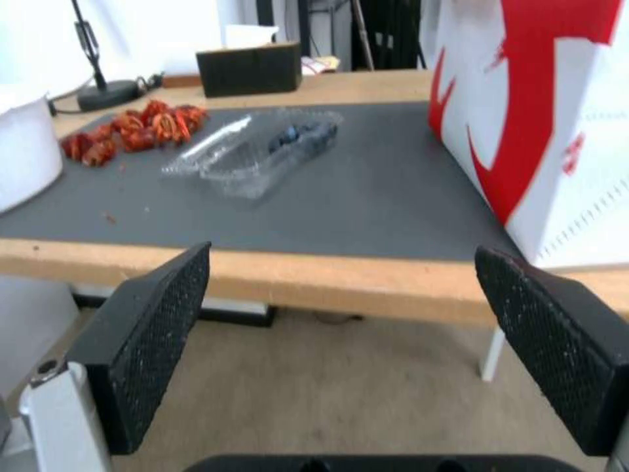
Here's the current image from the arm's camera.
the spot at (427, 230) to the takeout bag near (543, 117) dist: 11.9 centimeters
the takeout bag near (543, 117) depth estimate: 23.7 centimeters
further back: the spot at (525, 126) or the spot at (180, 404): the spot at (180, 404)
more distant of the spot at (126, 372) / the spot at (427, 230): the spot at (427, 230)
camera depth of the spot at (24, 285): 123.6 centimeters
